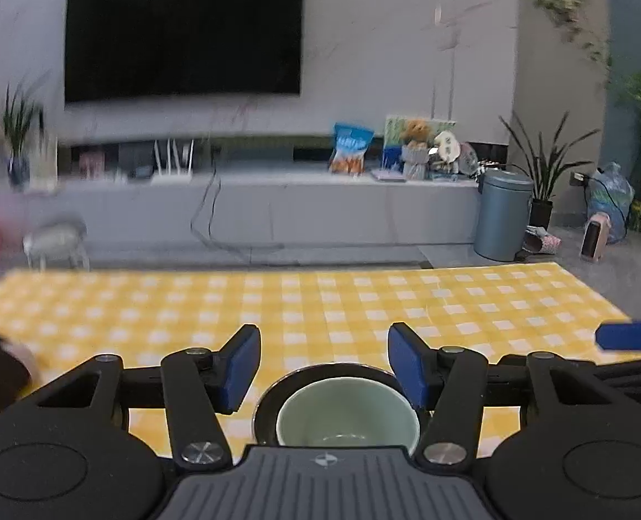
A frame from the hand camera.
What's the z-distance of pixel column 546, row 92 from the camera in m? 1.91
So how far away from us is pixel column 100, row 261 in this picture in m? 1.65
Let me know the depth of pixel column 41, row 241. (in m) 1.35
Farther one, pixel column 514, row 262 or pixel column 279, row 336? pixel column 514, row 262
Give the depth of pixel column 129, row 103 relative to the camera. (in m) 1.75
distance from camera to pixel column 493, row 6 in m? 1.69
